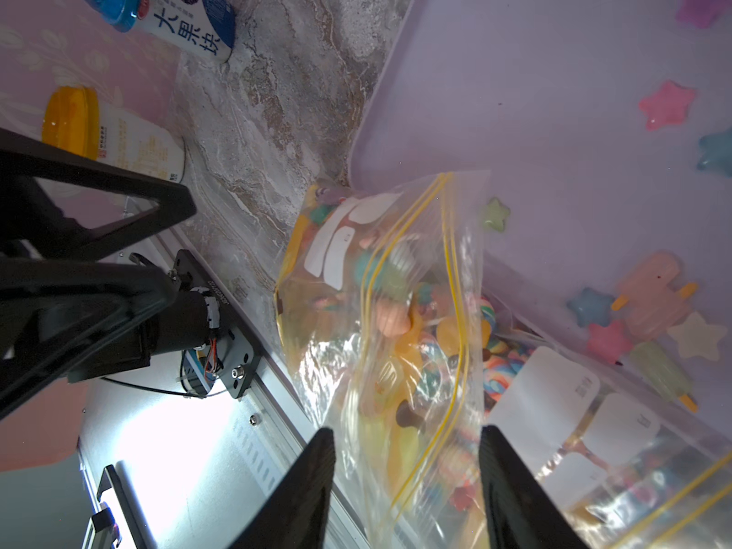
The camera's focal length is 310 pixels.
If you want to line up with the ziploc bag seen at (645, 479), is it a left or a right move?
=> right
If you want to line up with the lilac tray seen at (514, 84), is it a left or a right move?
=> right
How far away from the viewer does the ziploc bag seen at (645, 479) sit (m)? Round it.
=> 0.12
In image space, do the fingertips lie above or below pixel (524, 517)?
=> above
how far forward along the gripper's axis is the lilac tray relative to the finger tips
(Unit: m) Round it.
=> 0.16
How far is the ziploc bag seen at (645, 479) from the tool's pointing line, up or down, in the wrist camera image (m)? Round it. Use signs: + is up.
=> -0.04
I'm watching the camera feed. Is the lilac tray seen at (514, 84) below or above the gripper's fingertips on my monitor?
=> above
